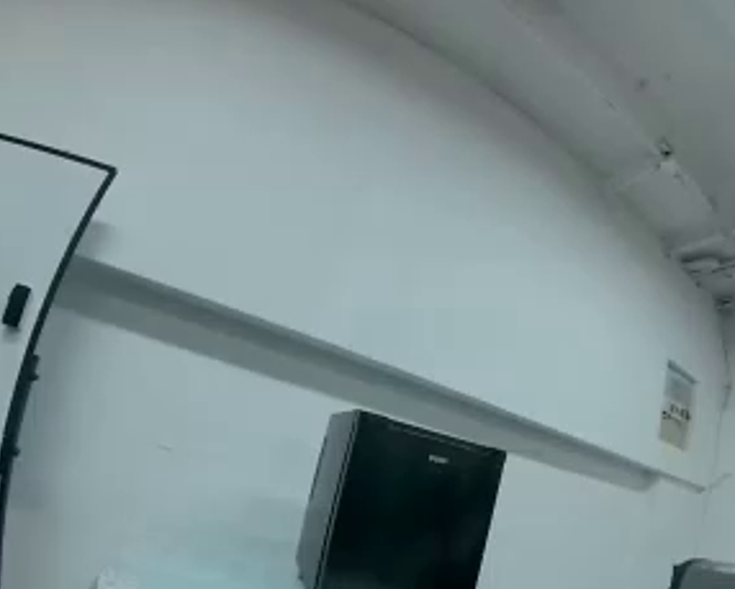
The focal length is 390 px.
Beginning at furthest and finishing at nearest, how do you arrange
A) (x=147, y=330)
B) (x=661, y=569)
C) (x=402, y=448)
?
1. (x=661, y=569)
2. (x=147, y=330)
3. (x=402, y=448)

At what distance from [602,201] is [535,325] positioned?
105.3cm

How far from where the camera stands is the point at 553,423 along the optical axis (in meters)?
1.570

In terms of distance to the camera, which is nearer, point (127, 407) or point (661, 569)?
point (127, 407)

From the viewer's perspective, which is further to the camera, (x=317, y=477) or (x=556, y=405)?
(x=556, y=405)

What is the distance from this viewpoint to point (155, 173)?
55.28 inches

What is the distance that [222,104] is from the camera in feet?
5.116

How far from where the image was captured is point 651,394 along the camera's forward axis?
1.853m

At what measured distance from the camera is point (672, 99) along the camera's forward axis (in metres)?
1.637

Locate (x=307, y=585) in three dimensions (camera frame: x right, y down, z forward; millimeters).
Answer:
(-187, 676, 781)

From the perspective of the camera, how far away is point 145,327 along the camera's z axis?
1.382 meters

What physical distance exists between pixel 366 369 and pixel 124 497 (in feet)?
3.249

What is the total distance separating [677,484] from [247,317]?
8.968 ft

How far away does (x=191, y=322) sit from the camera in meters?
1.429

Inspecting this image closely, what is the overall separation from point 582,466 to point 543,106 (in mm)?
1974

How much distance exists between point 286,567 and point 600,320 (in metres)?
1.878

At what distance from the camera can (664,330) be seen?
6.725ft

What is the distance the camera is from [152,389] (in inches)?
52.03

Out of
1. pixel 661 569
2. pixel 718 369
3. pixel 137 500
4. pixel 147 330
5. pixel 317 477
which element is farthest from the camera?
pixel 718 369

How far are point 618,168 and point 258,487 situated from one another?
247.1 cm

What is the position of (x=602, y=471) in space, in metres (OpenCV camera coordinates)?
(1.279, 0.923, 1.703)

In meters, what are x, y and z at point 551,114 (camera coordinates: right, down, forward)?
(0.925, -1.043, 2.022)

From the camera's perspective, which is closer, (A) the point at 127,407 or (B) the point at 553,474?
(A) the point at 127,407
